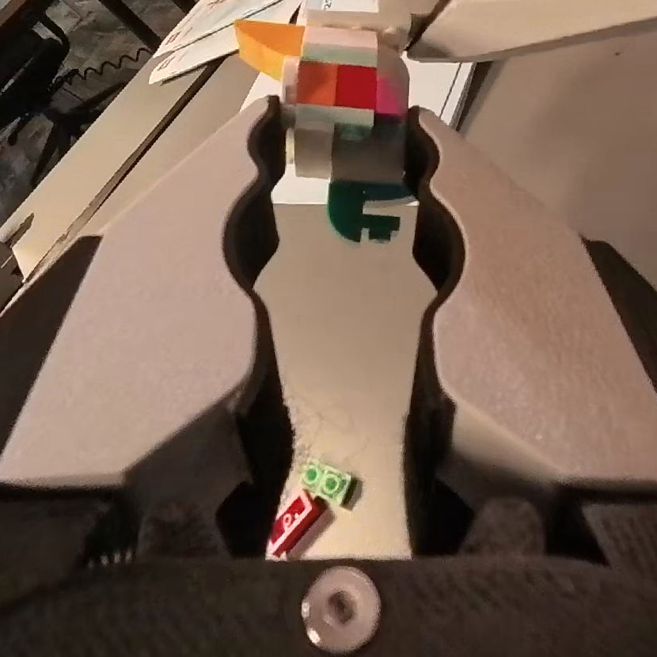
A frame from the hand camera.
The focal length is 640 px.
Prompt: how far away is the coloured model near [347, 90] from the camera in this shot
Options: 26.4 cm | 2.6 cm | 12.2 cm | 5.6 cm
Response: 12.2 cm

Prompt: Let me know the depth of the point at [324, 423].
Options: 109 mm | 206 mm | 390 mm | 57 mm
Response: 206 mm

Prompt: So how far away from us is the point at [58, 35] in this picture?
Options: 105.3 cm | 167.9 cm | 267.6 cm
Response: 267.6 cm

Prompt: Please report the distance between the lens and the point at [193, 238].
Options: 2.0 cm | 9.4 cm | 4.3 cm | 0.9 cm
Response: 9.4 cm

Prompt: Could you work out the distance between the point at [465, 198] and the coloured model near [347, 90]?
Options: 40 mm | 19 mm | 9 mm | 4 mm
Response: 40 mm

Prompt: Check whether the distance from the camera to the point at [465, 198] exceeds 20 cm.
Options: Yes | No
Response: No

